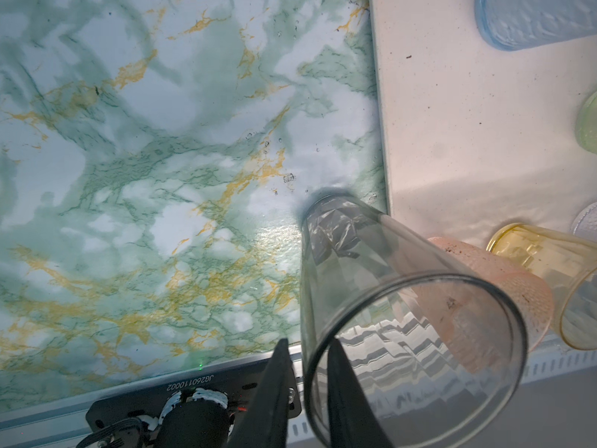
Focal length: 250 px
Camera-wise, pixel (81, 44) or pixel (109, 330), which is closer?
Pretty sure it's pixel (81, 44).

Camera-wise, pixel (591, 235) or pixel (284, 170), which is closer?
Pretty sure it's pixel (284, 170).

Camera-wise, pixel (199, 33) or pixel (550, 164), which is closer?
Pretty sure it's pixel (199, 33).

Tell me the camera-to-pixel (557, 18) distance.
13.1 centimetres from the camera.

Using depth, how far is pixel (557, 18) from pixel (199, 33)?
Estimated: 21.4 centimetres.

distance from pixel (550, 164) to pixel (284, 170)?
24.0 centimetres or so.

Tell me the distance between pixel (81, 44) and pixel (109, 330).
It's about 21.1 centimetres.

